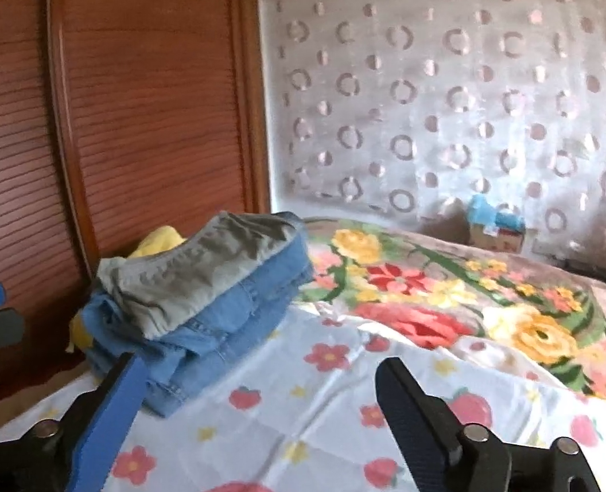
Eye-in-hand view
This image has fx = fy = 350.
distance camera point (389, 188)
(Unit: metres) Digits only.

2.04

how far away is point (216, 78) from point (389, 188)
(Unit: metres) Digits only.

1.27

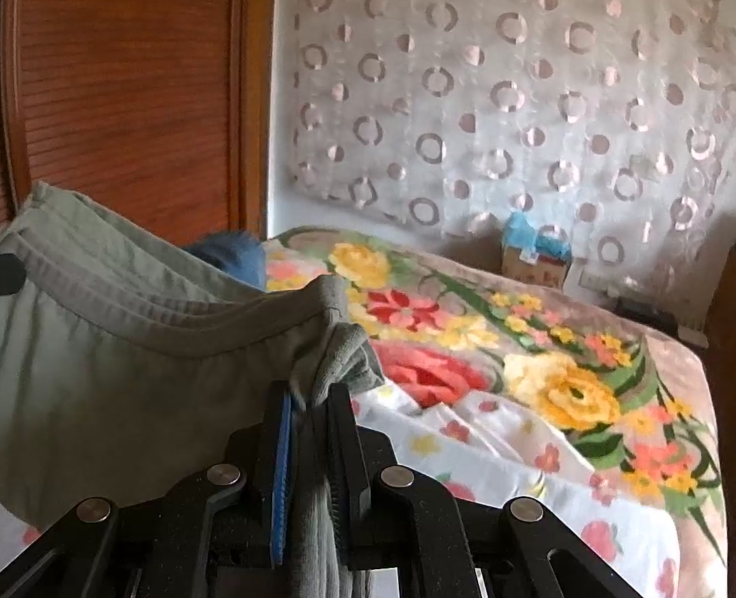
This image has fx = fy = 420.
distance camera point (362, 251)
(Unit: metres) Digits only.

1.37

how far away is point (362, 251) from point (84, 543)
(Unit: metres) Digits only.

1.33

